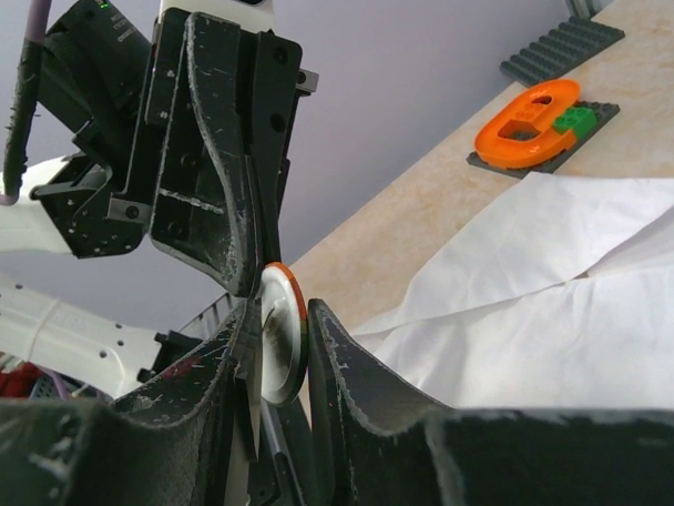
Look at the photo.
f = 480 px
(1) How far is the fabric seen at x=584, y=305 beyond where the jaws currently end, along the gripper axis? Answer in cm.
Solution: About 13.3 centimeters along the axis.
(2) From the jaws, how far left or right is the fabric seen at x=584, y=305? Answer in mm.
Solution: My estimate is 242 millimeters to the right.
